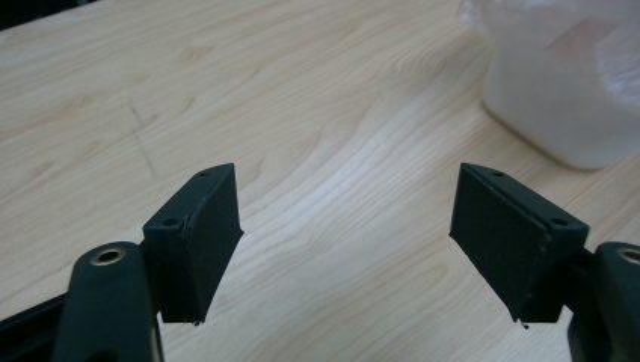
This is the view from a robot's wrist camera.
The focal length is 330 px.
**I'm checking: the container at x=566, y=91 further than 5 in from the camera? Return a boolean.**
True

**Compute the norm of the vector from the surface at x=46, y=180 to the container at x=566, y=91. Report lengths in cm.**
Best guess: 35.2 cm.

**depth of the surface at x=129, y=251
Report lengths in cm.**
Depth: 7.0 cm.

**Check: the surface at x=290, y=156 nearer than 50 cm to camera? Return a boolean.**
True

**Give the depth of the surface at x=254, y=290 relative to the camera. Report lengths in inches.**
Roughly 7.3 in.

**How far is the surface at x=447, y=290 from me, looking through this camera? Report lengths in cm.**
About 18.0 cm.

